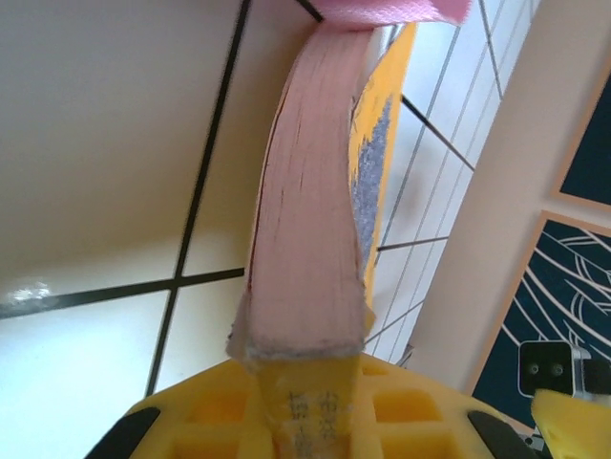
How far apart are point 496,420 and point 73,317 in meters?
0.099

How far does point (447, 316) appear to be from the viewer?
0.631 metres

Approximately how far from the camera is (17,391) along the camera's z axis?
92 mm

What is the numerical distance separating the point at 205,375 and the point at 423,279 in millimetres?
464

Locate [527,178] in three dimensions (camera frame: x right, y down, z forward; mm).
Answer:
(337, -80, 564)

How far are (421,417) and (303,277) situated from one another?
0.037m

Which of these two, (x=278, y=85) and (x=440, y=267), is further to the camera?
(x=440, y=267)

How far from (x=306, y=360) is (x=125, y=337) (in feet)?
0.271

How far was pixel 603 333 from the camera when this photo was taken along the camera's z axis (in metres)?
0.529

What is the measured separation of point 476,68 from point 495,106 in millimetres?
180

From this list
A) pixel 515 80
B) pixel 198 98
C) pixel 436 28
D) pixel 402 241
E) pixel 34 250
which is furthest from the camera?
pixel 515 80

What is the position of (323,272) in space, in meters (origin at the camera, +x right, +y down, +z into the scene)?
(0.003, 0.006, 0.061)

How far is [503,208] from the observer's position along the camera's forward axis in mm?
582

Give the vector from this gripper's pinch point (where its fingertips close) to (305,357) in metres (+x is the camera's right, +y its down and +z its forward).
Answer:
(-0.001, -0.016, -0.040)

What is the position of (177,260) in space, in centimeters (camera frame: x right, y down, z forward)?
(-4.0, 0.9, 12.1)

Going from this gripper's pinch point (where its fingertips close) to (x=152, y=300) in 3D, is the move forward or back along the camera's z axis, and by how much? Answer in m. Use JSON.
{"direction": "forward", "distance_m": 0.024}

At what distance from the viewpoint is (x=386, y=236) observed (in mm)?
296

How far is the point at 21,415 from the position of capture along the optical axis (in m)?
0.095

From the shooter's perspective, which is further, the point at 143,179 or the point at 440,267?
the point at 440,267

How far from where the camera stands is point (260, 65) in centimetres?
12.0

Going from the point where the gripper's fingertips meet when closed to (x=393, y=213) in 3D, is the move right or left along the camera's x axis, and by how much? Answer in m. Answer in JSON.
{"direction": "right", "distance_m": 0.068}

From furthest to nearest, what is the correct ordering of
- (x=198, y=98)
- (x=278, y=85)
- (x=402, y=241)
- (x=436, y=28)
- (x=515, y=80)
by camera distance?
(x=515, y=80)
(x=402, y=241)
(x=436, y=28)
(x=278, y=85)
(x=198, y=98)

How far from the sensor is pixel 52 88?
7.5 cm

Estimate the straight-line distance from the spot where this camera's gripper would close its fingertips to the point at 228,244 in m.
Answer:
0.062

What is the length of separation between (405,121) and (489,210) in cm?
41.9

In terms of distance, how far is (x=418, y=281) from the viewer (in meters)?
0.472

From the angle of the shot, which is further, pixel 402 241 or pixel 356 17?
pixel 402 241
